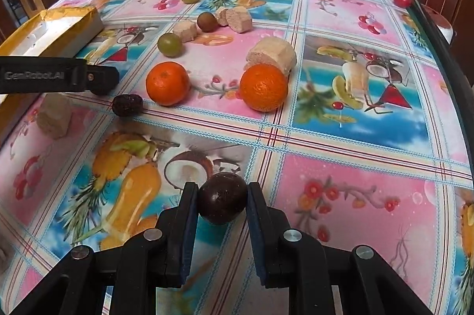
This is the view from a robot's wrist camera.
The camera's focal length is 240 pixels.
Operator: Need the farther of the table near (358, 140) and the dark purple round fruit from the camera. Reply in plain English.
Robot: Seen from the camera, of the table and the dark purple round fruit the further one is the table.
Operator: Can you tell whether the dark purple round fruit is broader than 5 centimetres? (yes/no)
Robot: No
